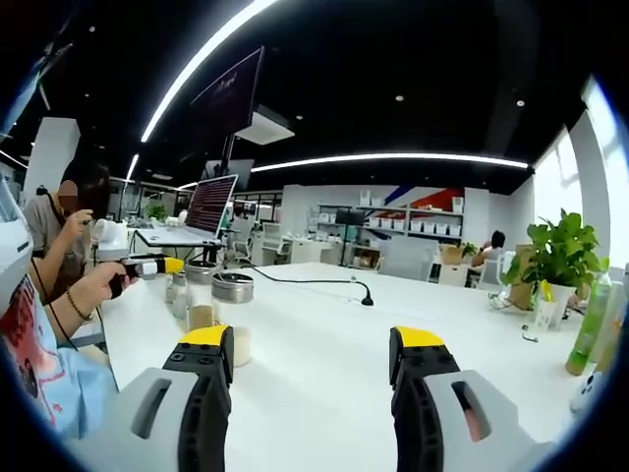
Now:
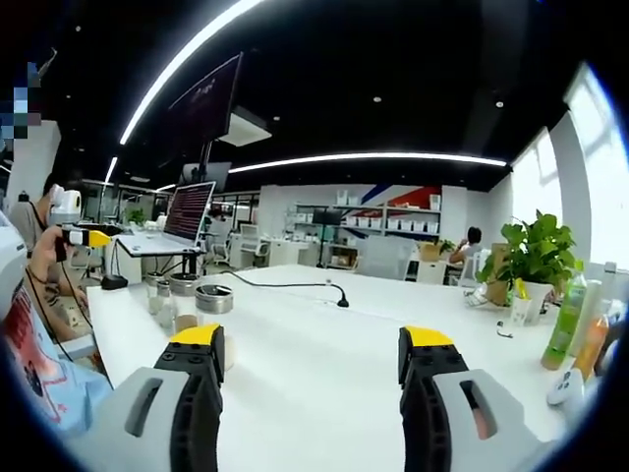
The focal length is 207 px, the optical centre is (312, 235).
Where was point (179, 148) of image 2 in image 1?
[201, 146]
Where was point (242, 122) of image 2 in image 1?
[264, 121]
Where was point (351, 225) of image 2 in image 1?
[374, 226]
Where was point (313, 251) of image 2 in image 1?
[335, 251]
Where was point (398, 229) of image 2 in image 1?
[421, 231]
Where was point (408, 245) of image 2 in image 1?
[430, 247]
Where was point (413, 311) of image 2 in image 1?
[437, 312]
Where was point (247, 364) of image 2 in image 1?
[264, 359]
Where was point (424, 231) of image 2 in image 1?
[446, 234]
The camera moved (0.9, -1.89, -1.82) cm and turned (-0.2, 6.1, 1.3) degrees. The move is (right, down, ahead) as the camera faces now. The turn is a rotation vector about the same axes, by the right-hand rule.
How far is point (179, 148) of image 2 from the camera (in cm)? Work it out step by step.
Same point in image 1: (201, 146)
Lens distortion: too large to triangulate
Depth by eye ≈ 65.8 cm
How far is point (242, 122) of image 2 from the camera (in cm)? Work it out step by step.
Same point in image 1: (264, 121)
Lens distortion: too large to triangulate
Depth by eye ≈ 262.1 cm
